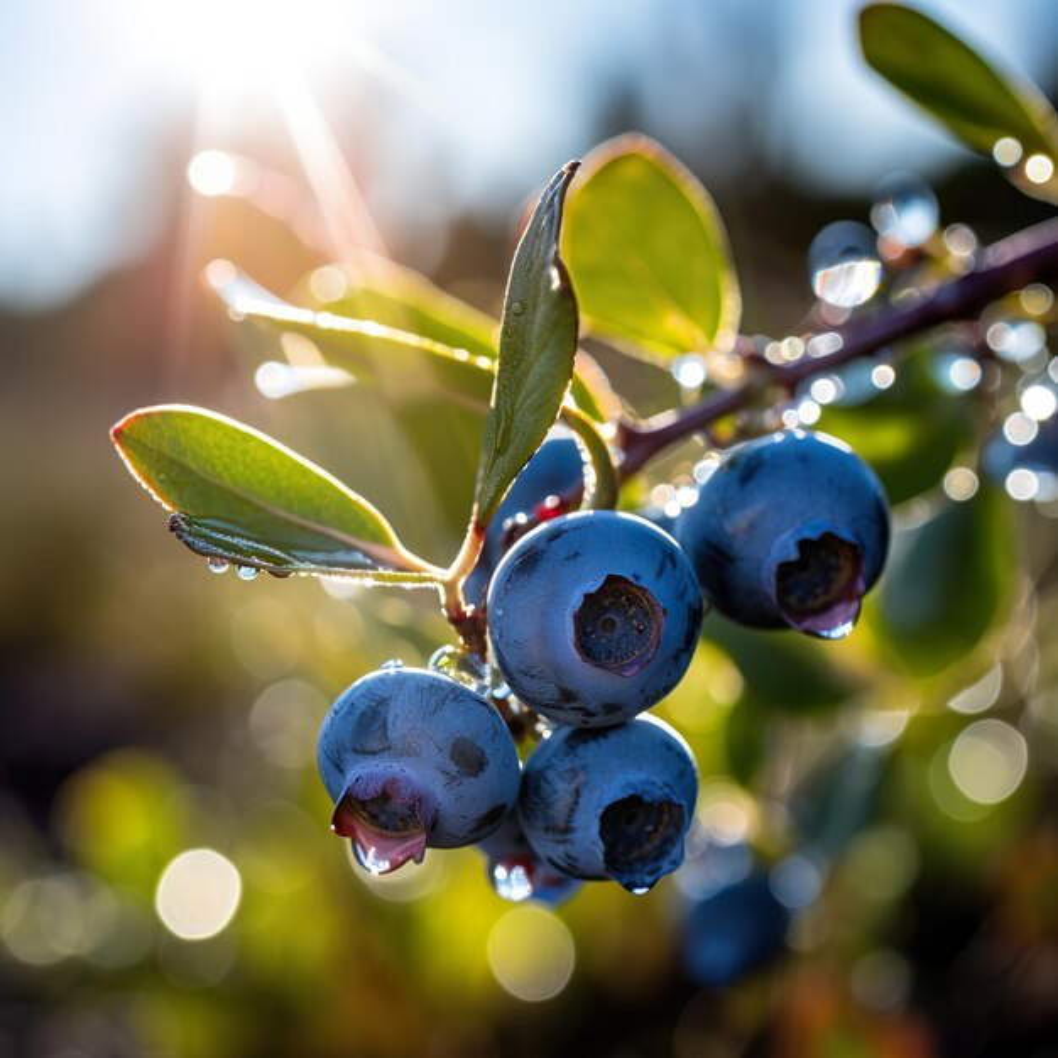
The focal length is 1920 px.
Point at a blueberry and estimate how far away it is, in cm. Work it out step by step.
Position in the image: (594, 617)
Edges: (533, 707), (654, 526)
Size in pixels = √((654 − 533)² + (707 − 526)²) = 218 px
Physical size ≈ 1.2 cm
Distance = focal length × physical size / size in pixels = 1920 × 1.2 / 218 = 10.6 cm
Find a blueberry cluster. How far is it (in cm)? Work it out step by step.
Position in the image: (594, 670)
Edges: (360, 862), (857, 457)
Size in pixels = √((857 − 360)² + (862 − 457)²) = 641 px
Physical size ≈ 3.7 cm
Distance = focal length × physical size / size in pixels = 1920 × 3.7 / 641 = 11.1 cm
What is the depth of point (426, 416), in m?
0.152
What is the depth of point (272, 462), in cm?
11.2
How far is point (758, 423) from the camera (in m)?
0.134
